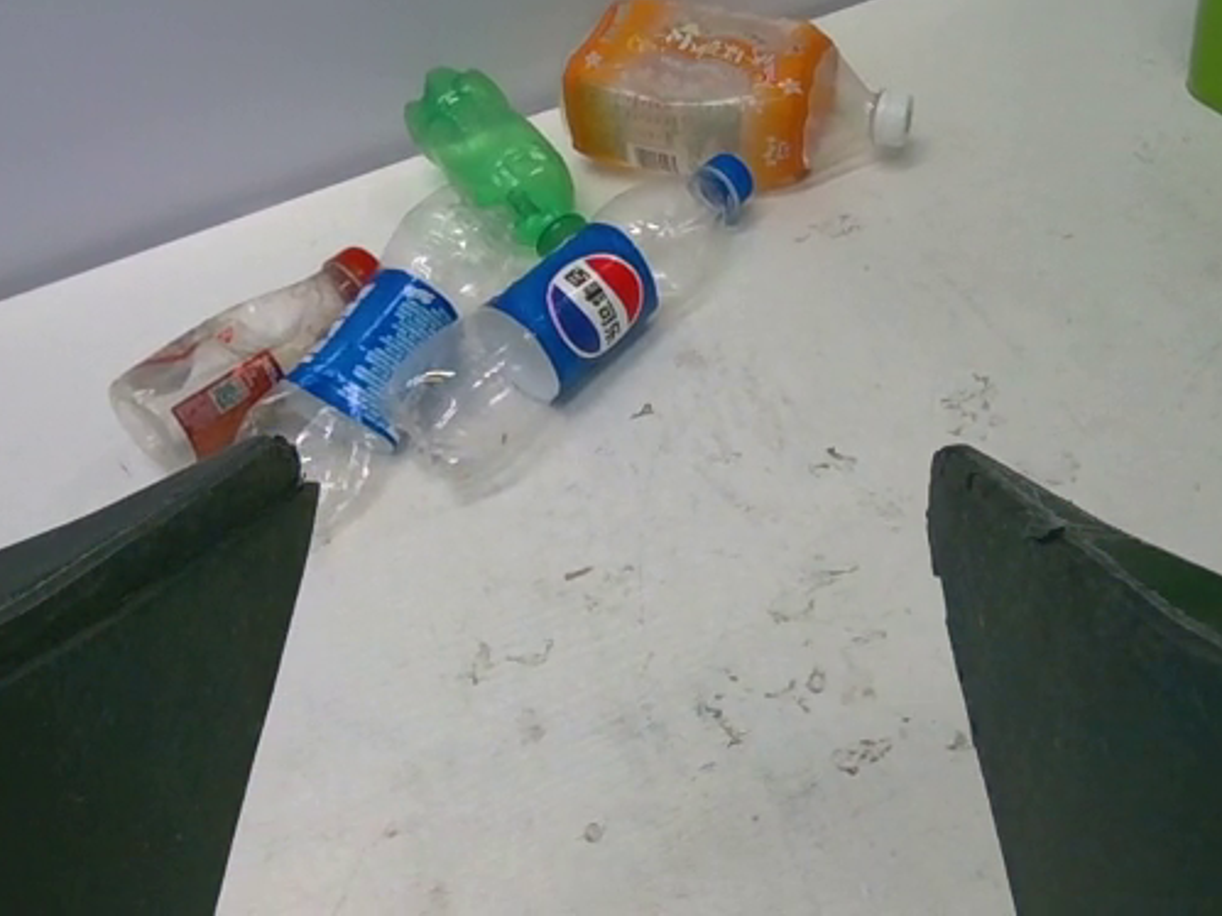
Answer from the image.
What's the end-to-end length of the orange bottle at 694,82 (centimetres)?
19.6
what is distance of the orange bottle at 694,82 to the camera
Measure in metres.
0.595
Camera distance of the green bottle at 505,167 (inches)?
23.4
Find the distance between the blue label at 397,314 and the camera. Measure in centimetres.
51.8
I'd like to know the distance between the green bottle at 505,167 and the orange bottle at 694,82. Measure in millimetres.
116
